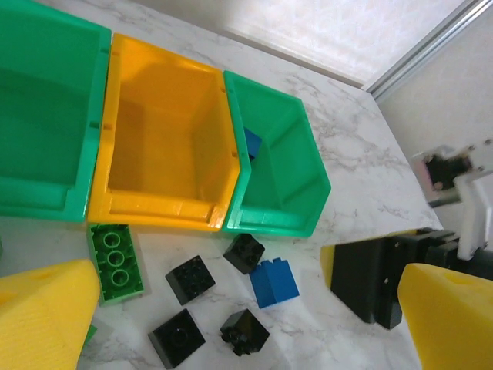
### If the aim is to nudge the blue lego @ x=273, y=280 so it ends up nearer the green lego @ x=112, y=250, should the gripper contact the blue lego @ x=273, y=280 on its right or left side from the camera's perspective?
right

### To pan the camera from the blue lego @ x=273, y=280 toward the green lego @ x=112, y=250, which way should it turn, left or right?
left

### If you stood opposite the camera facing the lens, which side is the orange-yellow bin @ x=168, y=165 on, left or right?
right

